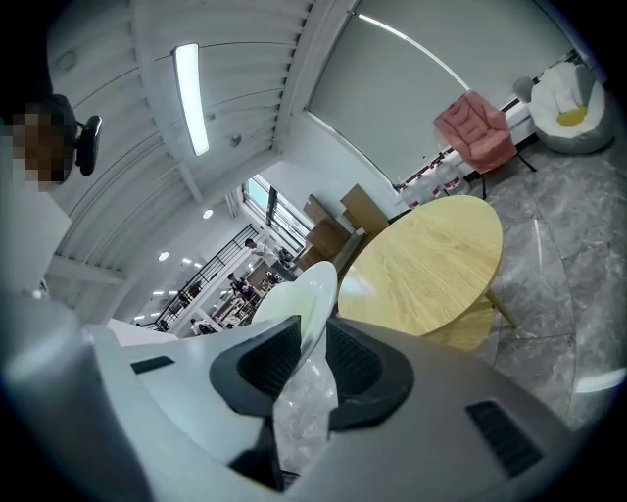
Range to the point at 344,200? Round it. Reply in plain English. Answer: The depth of the point at 344,200 is 9 feet.
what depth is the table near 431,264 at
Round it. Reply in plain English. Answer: The photo places the table near 431,264 at a depth of 1 foot.
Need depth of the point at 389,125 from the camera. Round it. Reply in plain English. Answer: From the lens, the point at 389,125 is about 5 feet away.
